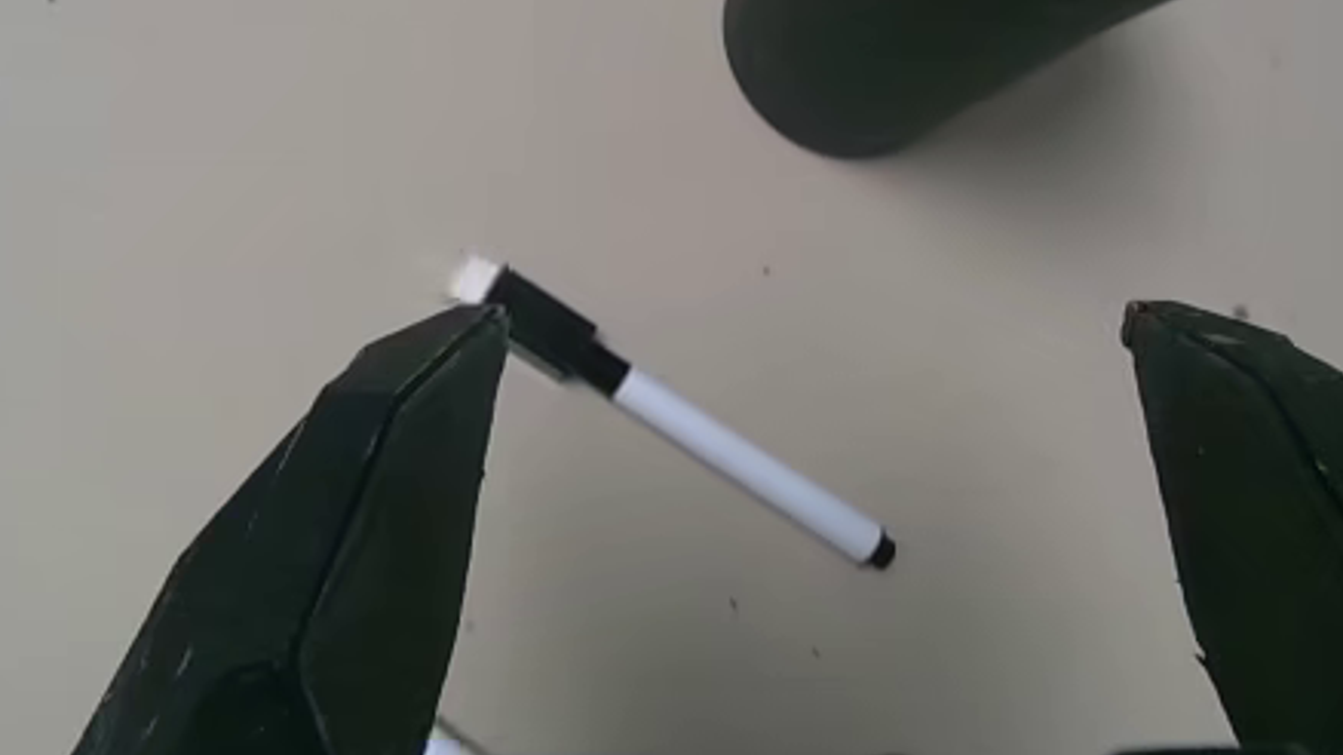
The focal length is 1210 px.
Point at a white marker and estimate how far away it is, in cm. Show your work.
Position in the image: (544, 326)
Edge pixels: (458, 273), (889, 561)
Apparent size = √((889 − 458)² + (561 − 273)²) = 518 px
Actual size ≈ 10.8 cm
Distance = focal length × actual size ÷ apparent size = 1210 × 10.8 ÷ 518 = 25.2 cm
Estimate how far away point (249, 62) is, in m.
0.242
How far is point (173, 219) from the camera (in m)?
0.229
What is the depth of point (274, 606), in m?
0.079
